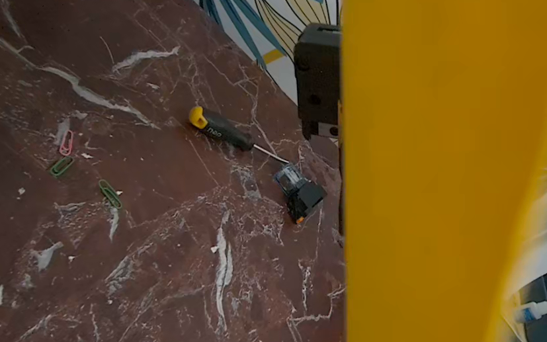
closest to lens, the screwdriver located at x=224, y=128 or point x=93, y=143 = Point x=93, y=143
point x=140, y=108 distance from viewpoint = 50.5 cm
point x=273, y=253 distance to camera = 51.6 cm
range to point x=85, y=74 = 48.1 cm
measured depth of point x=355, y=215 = 5.6 cm
